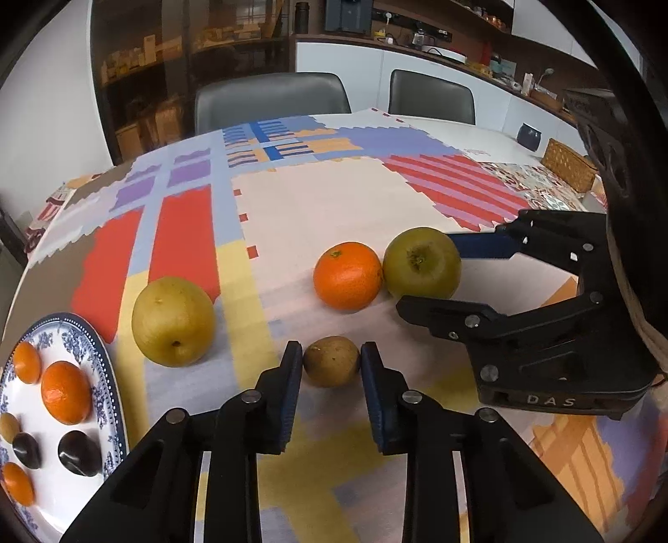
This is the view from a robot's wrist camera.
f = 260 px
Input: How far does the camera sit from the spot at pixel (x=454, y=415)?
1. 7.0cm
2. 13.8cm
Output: 1. 7.0cm
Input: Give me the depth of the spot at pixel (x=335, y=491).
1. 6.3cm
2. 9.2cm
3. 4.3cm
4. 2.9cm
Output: 2. 9.2cm
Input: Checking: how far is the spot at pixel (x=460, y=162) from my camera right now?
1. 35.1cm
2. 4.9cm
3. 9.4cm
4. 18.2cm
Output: 1. 35.1cm
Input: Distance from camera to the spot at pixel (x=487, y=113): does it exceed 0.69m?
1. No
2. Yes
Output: 2. Yes
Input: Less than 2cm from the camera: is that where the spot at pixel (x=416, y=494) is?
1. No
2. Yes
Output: 1. No
